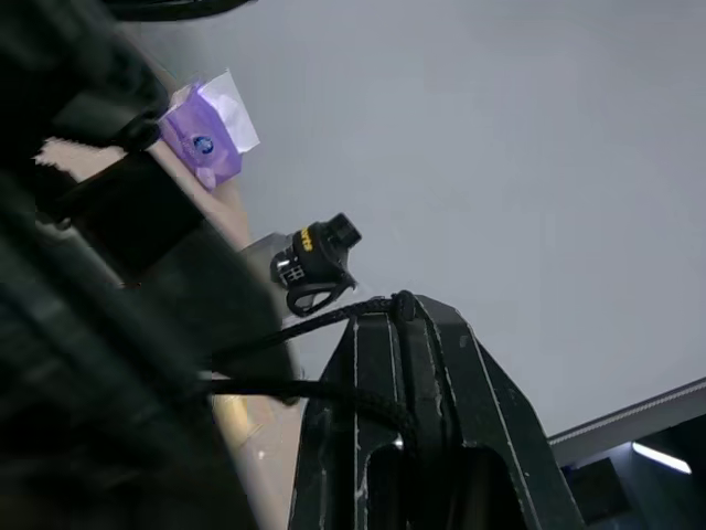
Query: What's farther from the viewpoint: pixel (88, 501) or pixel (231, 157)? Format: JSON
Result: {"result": "pixel (231, 157)"}
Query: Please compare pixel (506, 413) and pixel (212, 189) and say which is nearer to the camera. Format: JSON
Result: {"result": "pixel (506, 413)"}
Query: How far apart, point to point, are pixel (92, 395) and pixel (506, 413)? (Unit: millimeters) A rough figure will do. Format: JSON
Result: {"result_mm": 62}
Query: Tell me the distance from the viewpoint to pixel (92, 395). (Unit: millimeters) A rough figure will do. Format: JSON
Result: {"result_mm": 66}
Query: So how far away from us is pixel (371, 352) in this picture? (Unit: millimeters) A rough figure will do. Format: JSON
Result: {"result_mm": 73}
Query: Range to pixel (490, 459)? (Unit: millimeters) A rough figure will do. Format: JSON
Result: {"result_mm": 58}
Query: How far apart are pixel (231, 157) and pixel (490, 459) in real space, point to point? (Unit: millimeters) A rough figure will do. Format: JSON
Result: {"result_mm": 570}
